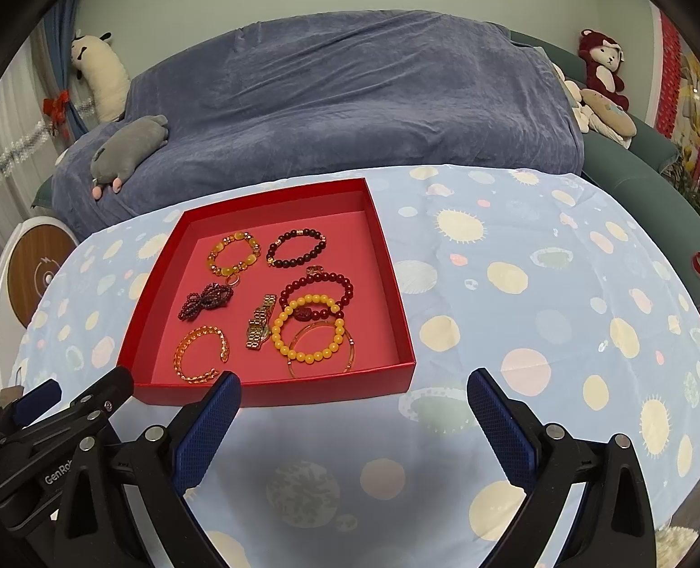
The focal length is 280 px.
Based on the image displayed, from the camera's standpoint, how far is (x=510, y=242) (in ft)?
0.974

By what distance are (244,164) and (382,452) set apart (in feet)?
2.824

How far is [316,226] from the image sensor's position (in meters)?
0.339

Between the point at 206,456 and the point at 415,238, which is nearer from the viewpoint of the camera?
the point at 206,456

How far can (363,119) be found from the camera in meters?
0.791

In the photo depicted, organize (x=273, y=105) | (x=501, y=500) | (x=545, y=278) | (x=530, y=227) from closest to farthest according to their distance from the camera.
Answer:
(x=501, y=500) < (x=545, y=278) < (x=530, y=227) < (x=273, y=105)

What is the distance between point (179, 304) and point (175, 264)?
0.053 metres

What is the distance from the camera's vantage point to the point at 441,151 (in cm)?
78.8

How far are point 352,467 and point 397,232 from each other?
251 mm

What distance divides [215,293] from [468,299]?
0.819ft

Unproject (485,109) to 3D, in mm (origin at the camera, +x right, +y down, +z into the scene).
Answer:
(516, -684, 836)

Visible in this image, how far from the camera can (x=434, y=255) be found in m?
0.291

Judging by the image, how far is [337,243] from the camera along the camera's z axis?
31.5 cm

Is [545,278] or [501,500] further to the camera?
[545,278]

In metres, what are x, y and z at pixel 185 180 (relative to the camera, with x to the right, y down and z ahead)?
(-0.552, -0.353, 0.783)

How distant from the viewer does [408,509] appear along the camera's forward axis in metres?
0.136

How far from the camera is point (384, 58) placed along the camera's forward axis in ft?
2.953

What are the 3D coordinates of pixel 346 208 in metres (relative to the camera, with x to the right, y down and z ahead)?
(-0.005, -0.096, 0.347)

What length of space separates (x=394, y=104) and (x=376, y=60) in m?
0.268

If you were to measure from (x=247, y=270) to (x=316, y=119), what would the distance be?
0.741 m

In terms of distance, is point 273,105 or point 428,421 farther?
point 273,105

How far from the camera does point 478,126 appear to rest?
763 millimetres

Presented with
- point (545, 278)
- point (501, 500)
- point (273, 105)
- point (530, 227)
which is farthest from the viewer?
point (273, 105)
